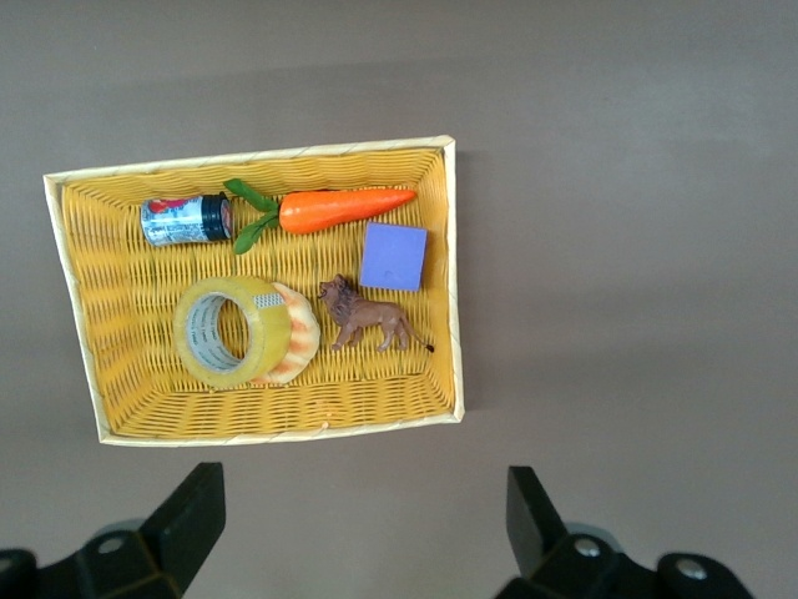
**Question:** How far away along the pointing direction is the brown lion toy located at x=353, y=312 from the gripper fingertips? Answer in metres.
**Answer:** Still 0.356 m.

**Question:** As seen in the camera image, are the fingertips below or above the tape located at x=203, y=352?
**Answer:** The fingertips appear below the tape located at x=203, y=352 in the camera image.

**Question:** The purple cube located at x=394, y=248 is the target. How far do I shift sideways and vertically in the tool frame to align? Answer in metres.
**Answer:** Aligning the claw with the purple cube located at x=394, y=248 in the gripper's frame takes 0.006 m to the right and 0.074 m up.

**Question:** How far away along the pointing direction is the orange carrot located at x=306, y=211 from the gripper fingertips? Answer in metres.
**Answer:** Still 0.344 m.

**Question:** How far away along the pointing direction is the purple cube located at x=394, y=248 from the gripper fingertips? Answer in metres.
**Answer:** Still 0.323 m.

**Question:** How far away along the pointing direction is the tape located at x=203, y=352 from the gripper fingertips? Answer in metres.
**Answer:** Still 0.341 m.

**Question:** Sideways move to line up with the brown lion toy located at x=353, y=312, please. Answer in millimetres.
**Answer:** For the brown lion toy located at x=353, y=312: 38 mm to the left.

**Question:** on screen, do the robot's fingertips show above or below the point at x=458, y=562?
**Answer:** In the picture, the robot's fingertips are above the point at x=458, y=562.

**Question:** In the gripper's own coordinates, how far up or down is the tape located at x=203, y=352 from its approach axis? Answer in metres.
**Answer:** For the arm to point straight at the tape located at x=203, y=352, its up/down shift in the tool frame is 0.033 m down.

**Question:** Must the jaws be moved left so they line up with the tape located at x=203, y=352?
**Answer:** yes

